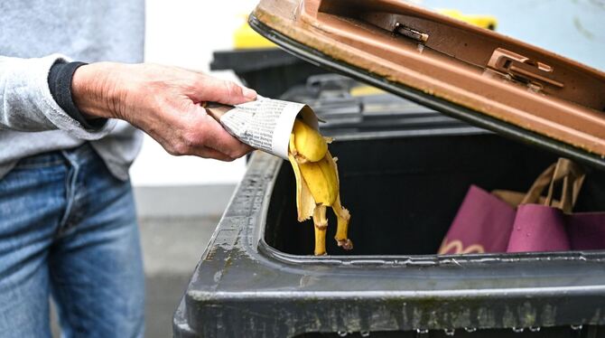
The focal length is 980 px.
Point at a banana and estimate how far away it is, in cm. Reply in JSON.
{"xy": [317, 184], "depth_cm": 103.9}
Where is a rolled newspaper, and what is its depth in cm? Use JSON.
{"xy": [263, 122], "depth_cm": 101.3}
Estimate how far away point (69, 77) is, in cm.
109.9
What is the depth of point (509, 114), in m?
0.970
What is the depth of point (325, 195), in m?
1.038
